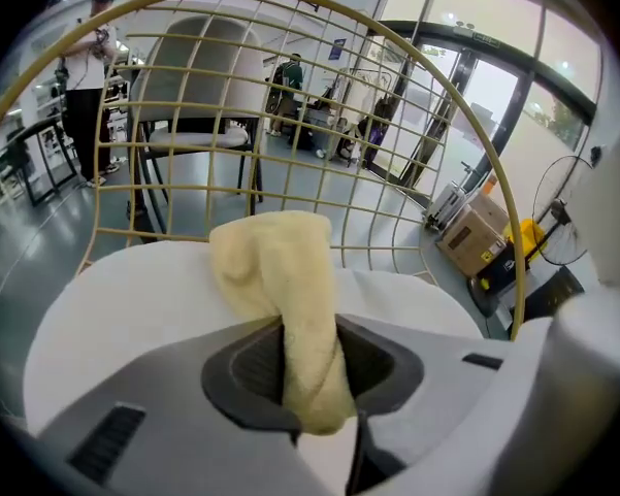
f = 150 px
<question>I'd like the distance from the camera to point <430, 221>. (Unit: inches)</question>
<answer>57.2</answer>
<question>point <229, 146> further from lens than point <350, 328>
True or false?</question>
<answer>True</answer>
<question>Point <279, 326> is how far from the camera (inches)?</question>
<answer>3.3</answer>
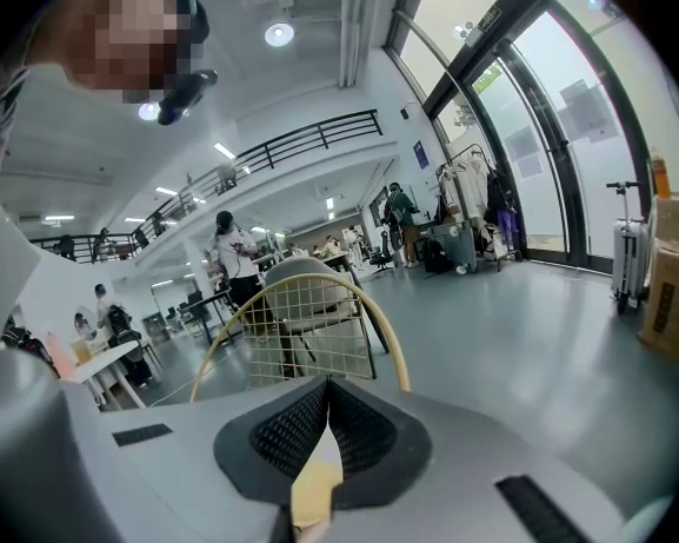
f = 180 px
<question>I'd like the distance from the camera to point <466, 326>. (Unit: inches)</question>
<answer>43.8</answer>
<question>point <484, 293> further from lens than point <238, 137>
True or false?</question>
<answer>False</answer>
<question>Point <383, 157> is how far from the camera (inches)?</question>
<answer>138.9</answer>
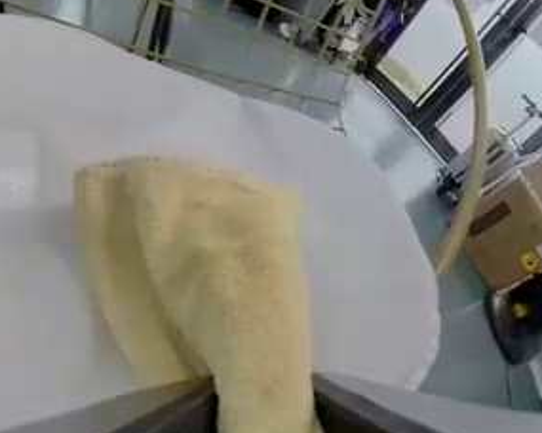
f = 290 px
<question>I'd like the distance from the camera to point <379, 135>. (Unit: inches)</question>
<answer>75.0</answer>
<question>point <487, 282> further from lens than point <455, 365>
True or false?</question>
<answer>True</answer>
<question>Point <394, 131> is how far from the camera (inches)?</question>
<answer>83.2</answer>
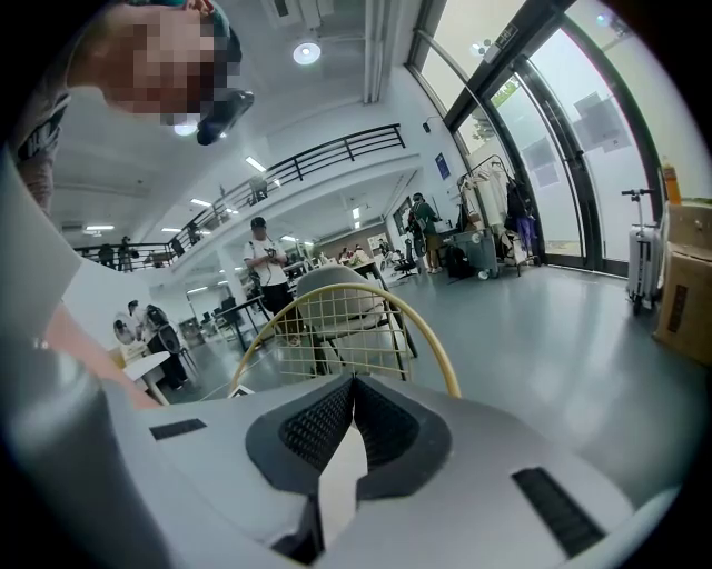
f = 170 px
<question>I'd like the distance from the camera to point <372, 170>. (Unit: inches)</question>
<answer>129.2</answer>
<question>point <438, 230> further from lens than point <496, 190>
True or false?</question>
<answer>True</answer>
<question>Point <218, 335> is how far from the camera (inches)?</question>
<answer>143.0</answer>
